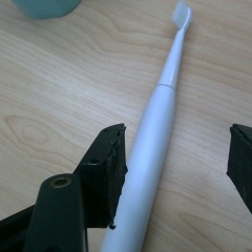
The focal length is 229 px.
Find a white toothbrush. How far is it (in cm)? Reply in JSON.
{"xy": [159, 115], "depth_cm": 16.4}
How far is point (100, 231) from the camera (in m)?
0.16
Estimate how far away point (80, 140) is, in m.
0.18
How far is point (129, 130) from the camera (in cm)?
18.3
